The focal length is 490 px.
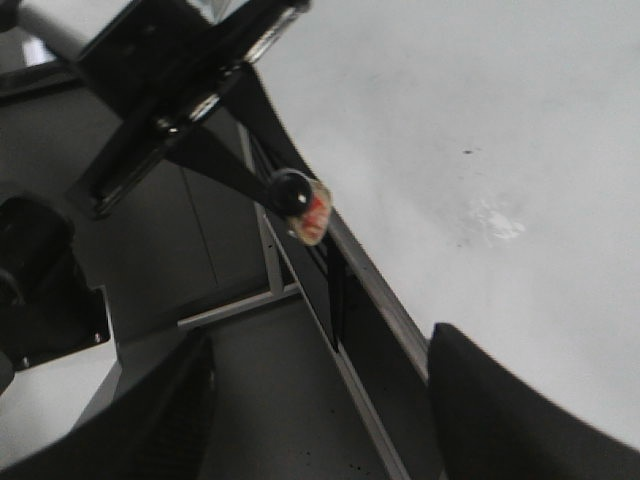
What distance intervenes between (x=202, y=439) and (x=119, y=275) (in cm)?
120.2

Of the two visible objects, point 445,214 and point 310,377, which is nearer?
point 445,214

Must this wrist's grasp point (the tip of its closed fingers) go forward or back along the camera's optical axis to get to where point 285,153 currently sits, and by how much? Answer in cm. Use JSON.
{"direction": "forward", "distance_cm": 11.3}

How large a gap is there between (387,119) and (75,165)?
73.2 cm

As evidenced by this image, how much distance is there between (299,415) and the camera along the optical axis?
1.209m

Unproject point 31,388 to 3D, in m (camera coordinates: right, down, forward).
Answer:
(-0.281, 0.153, 0.474)

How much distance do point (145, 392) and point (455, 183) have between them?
34.4 cm

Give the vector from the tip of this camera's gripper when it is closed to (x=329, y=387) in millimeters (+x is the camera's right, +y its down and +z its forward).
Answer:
(13, 371, 1134)

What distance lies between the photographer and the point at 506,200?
356 millimetres

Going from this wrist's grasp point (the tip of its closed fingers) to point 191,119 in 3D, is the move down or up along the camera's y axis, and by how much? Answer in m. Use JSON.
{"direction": "up", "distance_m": 0.081}

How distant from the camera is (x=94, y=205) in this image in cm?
23.4

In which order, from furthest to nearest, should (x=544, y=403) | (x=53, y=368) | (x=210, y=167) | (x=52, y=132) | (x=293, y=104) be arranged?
(x=52, y=132)
(x=293, y=104)
(x=53, y=368)
(x=210, y=167)
(x=544, y=403)

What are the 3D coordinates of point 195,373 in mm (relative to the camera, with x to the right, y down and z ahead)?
(-25, 28, 95)

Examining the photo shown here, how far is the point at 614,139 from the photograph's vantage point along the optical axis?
1.029ft

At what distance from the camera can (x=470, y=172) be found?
0.385 meters

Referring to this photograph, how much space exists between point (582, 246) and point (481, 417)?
265 mm

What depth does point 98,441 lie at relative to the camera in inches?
2.75

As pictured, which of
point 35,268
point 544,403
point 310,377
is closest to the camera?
point 544,403

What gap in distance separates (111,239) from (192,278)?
24.4 centimetres

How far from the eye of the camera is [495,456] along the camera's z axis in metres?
0.078

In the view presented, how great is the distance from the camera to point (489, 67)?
401 millimetres

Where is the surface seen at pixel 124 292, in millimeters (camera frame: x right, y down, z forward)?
(-503, 159, 1240)

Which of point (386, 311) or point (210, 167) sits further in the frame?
point (386, 311)

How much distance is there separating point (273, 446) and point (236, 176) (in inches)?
42.36

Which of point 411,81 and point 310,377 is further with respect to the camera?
point 310,377

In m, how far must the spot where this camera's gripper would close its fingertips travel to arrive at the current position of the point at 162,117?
0.156

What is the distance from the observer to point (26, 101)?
33.17 inches
